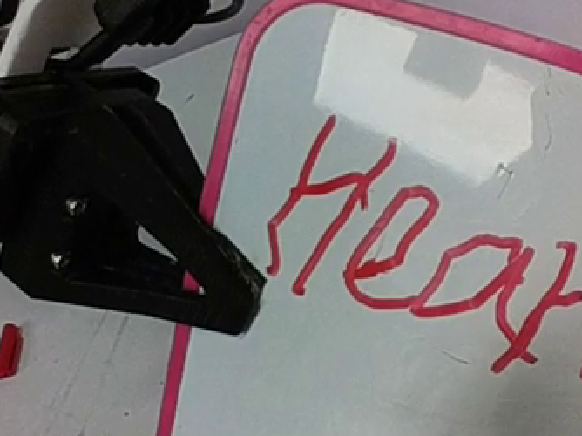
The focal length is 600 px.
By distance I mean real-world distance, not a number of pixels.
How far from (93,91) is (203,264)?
70 millimetres

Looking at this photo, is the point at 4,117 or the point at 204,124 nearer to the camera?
the point at 4,117

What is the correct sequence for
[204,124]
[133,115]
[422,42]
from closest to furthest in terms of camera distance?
[422,42]
[133,115]
[204,124]

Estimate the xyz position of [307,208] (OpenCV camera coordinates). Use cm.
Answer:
(0.5, -0.3, 17.0)

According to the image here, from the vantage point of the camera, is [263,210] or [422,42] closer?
[422,42]

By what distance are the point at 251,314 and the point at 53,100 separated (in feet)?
0.292

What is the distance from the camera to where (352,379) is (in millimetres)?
171

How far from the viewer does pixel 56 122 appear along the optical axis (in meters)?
0.167

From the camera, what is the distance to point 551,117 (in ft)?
0.449

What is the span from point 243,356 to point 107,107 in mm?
90

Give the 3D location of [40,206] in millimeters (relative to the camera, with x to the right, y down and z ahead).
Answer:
(-79, -3, 179)

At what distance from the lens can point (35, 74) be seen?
18.0 cm

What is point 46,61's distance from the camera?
7.13 inches

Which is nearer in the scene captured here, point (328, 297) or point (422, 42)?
point (422, 42)

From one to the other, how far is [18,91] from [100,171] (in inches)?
1.41

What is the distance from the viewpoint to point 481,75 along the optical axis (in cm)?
14.3

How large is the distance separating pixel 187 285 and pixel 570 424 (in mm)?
123

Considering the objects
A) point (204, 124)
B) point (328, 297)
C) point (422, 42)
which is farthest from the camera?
point (204, 124)

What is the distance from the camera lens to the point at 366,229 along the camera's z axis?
163 mm

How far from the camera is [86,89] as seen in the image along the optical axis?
0.619 feet

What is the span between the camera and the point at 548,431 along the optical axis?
0.147 metres

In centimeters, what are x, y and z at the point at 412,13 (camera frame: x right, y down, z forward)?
(3.1, -5.3, 14.8)

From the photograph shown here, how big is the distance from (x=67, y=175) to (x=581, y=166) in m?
0.144
